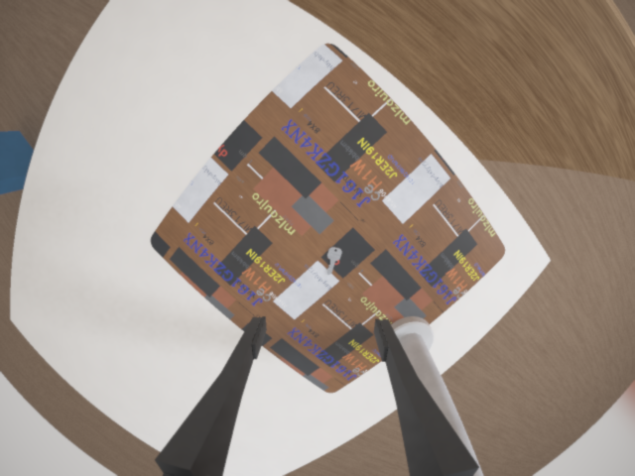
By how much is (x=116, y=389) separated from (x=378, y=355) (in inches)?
25.95

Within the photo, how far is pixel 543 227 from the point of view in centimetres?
121.6

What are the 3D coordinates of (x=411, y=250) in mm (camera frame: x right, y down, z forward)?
(143, 19, 423)

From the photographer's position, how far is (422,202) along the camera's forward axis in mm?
402

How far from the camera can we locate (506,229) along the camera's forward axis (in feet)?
1.347

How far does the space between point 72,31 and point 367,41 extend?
171.1 centimetres

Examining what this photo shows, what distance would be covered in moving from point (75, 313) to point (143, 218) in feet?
1.133

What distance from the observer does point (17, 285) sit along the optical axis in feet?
1.556

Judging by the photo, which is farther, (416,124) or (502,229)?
(502,229)

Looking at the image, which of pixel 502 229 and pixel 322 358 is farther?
pixel 322 358

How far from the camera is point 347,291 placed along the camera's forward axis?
1.454ft

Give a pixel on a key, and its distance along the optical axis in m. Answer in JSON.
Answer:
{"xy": [333, 258], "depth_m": 0.425}

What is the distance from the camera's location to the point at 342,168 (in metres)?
0.391

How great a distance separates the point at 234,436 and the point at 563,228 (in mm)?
1805

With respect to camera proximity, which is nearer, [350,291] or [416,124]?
[416,124]

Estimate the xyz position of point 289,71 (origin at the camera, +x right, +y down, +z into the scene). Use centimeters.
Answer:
(-3.9, -23.2, 35.4)

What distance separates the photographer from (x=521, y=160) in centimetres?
68.4

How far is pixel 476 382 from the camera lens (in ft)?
4.953
